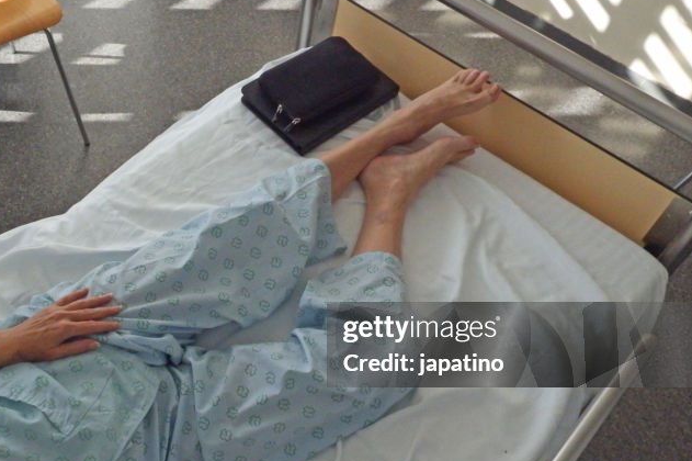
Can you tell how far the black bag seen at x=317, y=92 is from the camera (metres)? approximately 2.12 metres
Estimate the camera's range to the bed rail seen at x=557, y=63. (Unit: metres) approximately 1.87 metres
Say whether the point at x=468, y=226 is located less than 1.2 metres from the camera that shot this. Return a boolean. false
